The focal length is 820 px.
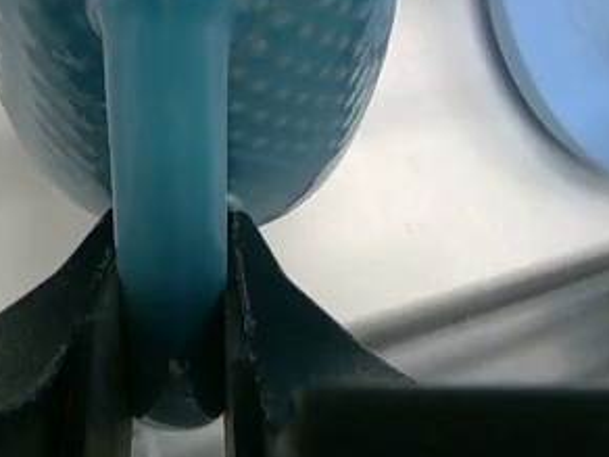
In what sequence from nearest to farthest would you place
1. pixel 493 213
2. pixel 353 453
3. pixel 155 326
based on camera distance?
pixel 353 453 → pixel 155 326 → pixel 493 213

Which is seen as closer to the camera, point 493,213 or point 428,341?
point 428,341

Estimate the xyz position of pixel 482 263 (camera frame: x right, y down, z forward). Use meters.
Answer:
(0.083, 0.016, 0.399)

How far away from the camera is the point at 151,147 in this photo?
0.320ft

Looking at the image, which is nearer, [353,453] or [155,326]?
[353,453]

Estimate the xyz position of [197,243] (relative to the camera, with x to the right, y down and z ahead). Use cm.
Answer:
(-1.4, 0.2, 10.5)

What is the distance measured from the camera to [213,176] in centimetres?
10.1

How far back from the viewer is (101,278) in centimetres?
10.7

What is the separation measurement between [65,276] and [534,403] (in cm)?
8.2

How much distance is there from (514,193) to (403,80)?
0.083m

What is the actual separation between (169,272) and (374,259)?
26.2 cm

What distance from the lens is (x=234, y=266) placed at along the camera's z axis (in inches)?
4.52

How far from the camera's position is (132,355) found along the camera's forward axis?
113 millimetres

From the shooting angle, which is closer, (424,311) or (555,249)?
(424,311)

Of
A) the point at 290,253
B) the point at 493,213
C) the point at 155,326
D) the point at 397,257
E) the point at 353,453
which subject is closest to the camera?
the point at 353,453

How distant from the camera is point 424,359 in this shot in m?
0.374

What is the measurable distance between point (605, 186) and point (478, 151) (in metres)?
0.093

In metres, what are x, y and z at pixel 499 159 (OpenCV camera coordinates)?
(0.095, -0.035, 0.412)

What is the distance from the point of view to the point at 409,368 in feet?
1.209

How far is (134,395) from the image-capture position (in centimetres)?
11.8

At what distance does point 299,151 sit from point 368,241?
0.234m

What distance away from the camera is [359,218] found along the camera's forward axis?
362mm

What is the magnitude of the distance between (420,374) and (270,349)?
0.964ft
